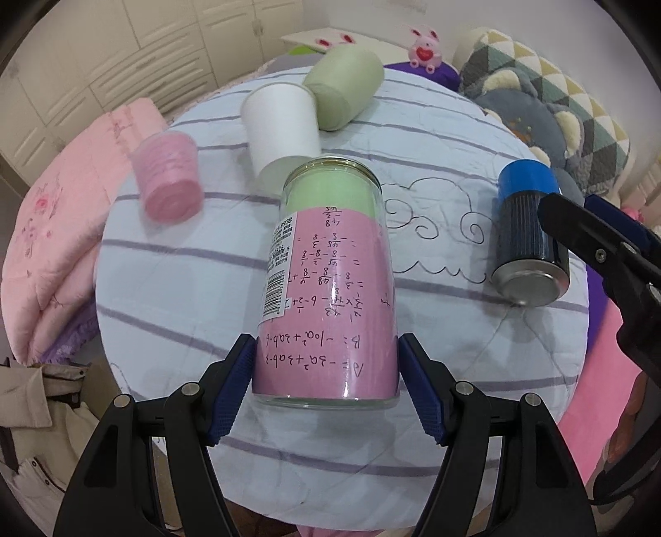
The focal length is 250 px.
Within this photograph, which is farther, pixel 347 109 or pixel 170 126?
pixel 170 126

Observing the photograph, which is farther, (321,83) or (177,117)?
(177,117)

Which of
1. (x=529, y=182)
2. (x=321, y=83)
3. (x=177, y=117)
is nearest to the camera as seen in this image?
(x=529, y=182)

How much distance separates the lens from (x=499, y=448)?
113mm

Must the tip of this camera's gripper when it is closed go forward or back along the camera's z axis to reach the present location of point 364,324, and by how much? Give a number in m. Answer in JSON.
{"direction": "back", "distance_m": 0.037}

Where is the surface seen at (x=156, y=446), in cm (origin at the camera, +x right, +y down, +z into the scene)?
(-12.5, 13.0, 12.4)

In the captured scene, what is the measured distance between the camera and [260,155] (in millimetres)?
171

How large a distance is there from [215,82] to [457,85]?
1585 millimetres

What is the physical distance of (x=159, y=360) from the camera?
0.500ft

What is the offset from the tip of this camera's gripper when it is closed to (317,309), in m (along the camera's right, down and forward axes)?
(-0.003, -0.021, -0.037)

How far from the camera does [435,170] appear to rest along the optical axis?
8.45 inches

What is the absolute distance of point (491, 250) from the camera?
180mm

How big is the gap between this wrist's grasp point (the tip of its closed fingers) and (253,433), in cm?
8.1

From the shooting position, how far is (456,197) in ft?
0.66

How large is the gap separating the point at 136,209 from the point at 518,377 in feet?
1.26

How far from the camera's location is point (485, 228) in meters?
0.19

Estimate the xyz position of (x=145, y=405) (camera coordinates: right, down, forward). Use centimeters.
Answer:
(-6.4, 4.7, 6.4)

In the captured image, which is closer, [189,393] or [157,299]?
[189,393]

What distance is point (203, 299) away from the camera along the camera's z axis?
0.17 m

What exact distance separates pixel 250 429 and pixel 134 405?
9.3 centimetres

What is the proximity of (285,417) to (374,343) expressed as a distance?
89 millimetres

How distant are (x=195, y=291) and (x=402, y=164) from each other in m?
0.21

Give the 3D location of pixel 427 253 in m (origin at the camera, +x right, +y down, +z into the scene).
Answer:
(0.077, -0.014, 0.180)

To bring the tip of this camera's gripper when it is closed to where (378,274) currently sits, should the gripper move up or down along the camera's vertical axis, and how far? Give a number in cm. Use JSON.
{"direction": "up", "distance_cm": 3.4}

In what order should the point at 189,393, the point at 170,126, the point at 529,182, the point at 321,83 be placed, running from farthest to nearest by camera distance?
the point at 170,126, the point at 321,83, the point at 529,182, the point at 189,393

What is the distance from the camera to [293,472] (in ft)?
0.40

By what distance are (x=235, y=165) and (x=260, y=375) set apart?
20.5 centimetres
